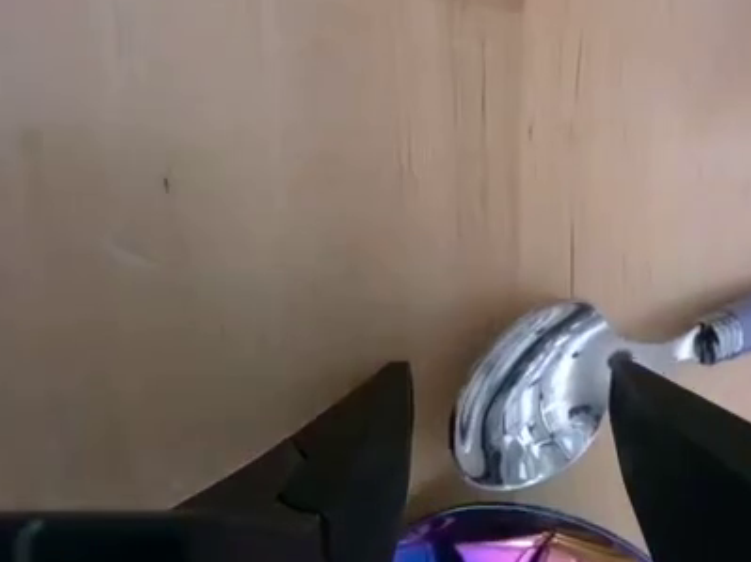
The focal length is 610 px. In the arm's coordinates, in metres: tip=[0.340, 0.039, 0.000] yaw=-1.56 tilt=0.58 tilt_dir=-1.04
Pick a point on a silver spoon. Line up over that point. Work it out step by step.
Silver spoon: at (527, 399)
Where the gripper would land: (507, 378)
Offset right in the image ~ 0.004 m
Offset up in the image ~ -0.004 m
Image right, in the arm's axes = (cos(yaw), sin(yaw)) = (cos(-1.56), sin(-1.56)) = (0.011, -1.000)
Image up, in the arm's axes = (-sin(yaw), cos(yaw)) = (1.000, 0.011)
Move = offset right * image right + offset up * image up = 0.004 * (0.011, -1.000) + (-0.004) * (1.000, 0.011) = (-0.004, -0.004) m
Target = tip + move = (0.340, 0.039) + (-0.004, -0.004) = (0.336, 0.035) m
Distance to move = sqrt((-0.004)**2 + (-0.004)**2) = 0.006 m
Lined up before moving (within 0.02 m)? 0.006 < 0.02, so yes
